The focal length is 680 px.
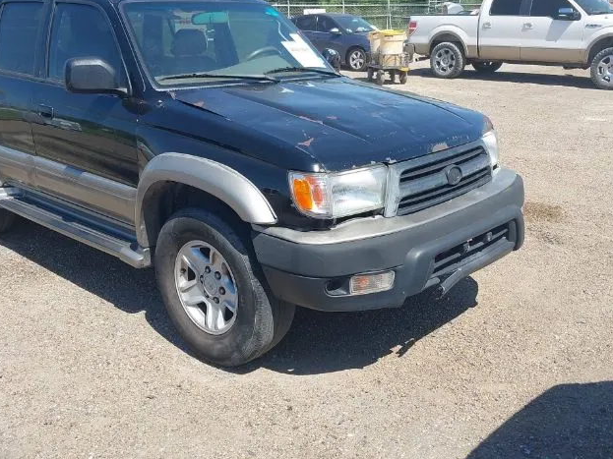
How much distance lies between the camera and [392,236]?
3.14 metres

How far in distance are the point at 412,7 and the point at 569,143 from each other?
29.1 m

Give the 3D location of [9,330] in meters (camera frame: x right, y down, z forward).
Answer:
(-1.78, 0.61, 4.14)

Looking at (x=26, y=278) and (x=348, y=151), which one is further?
(x=26, y=278)

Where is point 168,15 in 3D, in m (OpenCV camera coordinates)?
(-0.87, -1.36, 4.25)

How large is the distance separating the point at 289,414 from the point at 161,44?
90.4 inches

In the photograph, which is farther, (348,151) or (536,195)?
(536,195)

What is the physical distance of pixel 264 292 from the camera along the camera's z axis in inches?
131

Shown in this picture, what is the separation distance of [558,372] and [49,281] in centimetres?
339

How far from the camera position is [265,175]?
318cm

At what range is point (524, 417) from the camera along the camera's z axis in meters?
3.22

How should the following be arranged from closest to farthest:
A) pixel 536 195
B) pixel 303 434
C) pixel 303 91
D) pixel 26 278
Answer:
pixel 303 434
pixel 303 91
pixel 26 278
pixel 536 195

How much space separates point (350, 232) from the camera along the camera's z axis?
10.3 feet

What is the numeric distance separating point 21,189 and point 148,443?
2691mm

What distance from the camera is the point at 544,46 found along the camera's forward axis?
14.4 metres

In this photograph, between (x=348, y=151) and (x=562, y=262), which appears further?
(x=562, y=262)

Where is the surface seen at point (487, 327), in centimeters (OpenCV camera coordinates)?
(108, 59, 408)

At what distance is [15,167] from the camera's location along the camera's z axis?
4878 mm

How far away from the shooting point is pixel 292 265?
3091mm

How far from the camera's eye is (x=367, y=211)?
3.24 metres

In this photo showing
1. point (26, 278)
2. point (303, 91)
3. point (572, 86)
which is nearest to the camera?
point (303, 91)

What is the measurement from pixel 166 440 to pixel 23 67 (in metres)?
2.94

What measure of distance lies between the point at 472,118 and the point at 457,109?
0.16 m
